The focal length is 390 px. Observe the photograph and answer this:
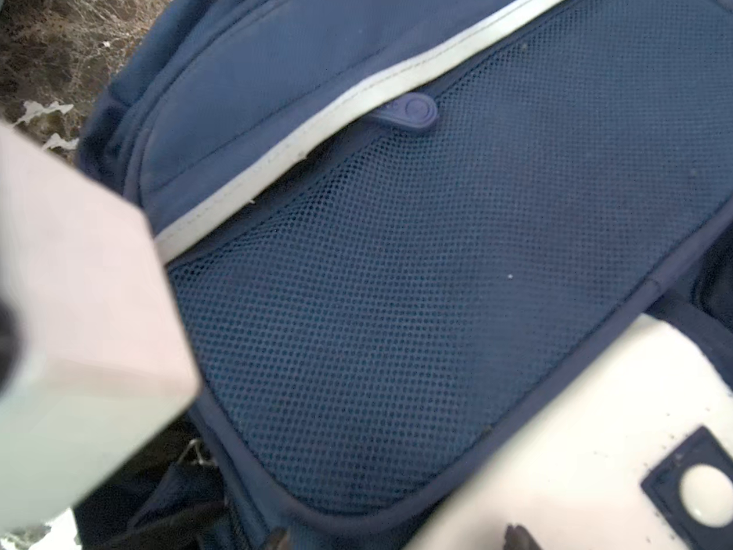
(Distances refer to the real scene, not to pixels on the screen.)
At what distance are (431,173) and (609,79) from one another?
0.078 m

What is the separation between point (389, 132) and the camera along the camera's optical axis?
0.453ft

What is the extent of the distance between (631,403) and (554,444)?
25 mm

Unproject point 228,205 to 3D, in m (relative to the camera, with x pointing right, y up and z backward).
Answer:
(-0.043, 0.020, -0.128)

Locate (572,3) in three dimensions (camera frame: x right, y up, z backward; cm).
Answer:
(8.3, 10.1, -15.6)

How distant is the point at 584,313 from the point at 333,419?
0.254ft

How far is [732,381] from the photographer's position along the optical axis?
0.332 ft

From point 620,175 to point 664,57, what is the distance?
5.8 cm

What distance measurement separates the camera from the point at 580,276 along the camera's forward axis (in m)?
0.114

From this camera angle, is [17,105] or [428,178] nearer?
[428,178]

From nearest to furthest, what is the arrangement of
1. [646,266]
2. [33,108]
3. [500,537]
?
1. [500,537]
2. [646,266]
3. [33,108]

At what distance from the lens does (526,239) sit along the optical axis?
12.0 centimetres

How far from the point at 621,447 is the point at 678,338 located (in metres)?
0.036

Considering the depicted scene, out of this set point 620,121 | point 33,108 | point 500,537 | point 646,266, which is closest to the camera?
point 500,537

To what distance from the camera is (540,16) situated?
15.3 centimetres

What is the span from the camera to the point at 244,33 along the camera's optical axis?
141 millimetres

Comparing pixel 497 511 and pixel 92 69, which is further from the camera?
pixel 92 69

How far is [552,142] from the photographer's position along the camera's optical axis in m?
0.134

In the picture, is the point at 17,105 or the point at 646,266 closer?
the point at 646,266

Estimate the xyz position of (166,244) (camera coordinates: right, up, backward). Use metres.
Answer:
(-0.061, 0.008, -0.127)

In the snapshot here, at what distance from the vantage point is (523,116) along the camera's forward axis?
138mm

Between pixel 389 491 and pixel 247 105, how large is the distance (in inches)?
4.76

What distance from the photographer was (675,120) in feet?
0.441
